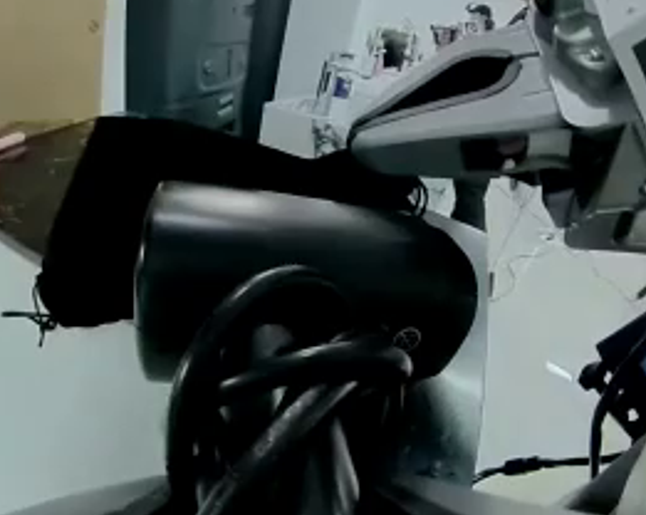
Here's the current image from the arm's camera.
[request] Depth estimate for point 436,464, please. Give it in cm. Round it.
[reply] 16cm
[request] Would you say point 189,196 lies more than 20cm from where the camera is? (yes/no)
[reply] No
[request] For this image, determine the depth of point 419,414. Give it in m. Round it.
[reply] 0.18m
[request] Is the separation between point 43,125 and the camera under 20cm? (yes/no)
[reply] No
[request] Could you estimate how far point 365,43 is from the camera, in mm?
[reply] 1314mm
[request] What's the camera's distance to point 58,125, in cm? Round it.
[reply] 38cm
